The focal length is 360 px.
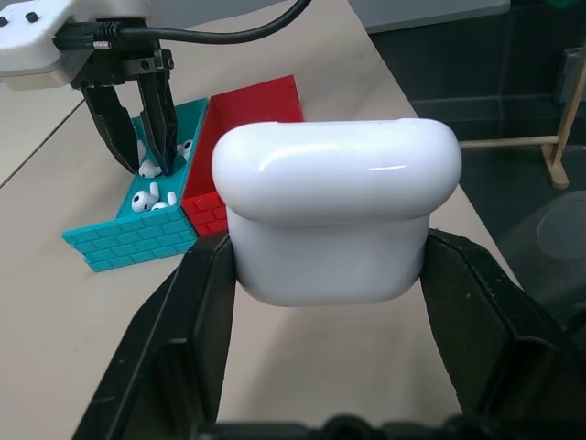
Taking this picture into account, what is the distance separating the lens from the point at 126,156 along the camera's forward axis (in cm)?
27.1

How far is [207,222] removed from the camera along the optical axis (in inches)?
8.03

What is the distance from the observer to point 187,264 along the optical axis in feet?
0.249

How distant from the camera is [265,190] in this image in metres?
0.071

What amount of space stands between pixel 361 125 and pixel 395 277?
3.9 cm

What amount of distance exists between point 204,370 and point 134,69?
21.3 centimetres

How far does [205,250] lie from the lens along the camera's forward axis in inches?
3.19

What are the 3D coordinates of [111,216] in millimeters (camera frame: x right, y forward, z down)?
(-129, 255, -3)

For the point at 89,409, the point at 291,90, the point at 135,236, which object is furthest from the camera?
the point at 291,90

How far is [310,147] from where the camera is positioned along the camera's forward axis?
0.071m

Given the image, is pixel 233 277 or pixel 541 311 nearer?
pixel 541 311

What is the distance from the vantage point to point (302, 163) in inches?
2.77

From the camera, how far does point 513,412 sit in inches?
2.56

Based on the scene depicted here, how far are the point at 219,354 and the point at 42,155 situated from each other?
0.412 meters

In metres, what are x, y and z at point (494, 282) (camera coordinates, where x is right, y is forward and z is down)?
(0.039, 0.068, 0.012)

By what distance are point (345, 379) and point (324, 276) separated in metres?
0.062

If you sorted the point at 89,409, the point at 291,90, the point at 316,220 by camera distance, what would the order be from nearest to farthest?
the point at 89,409, the point at 316,220, the point at 291,90

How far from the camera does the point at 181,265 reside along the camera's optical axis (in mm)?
76

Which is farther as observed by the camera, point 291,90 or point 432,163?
point 291,90

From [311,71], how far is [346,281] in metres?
0.325

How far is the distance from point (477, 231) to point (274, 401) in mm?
114

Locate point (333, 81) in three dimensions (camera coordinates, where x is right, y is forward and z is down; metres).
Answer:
(0.039, 0.340, -0.134)

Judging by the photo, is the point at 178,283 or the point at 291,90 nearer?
the point at 178,283
